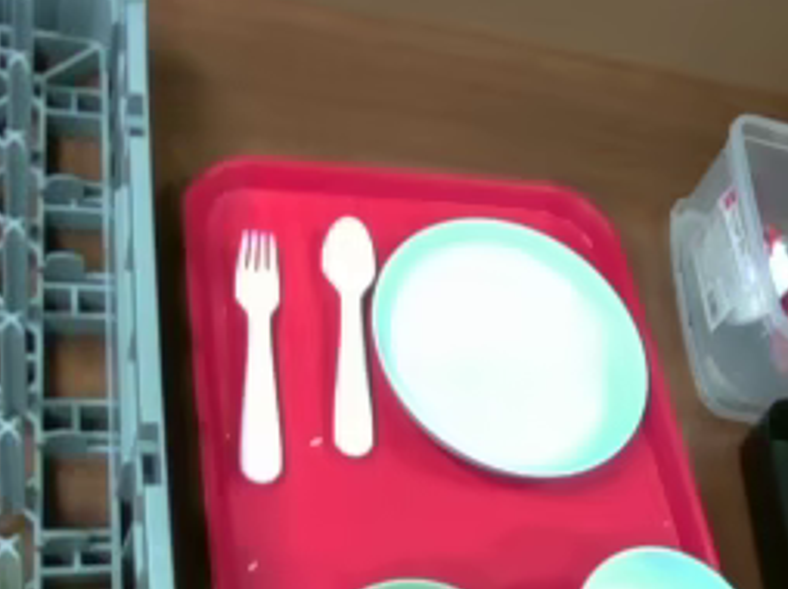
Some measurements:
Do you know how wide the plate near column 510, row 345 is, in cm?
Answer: Best guess: 18.5 centimeters.
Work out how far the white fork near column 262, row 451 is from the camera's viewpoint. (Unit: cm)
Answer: Close to 54.2 centimeters.
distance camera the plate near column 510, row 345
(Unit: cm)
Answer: It's roughly 64.0 centimeters from the lens.
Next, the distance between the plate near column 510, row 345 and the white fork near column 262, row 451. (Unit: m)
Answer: ~0.180 meters
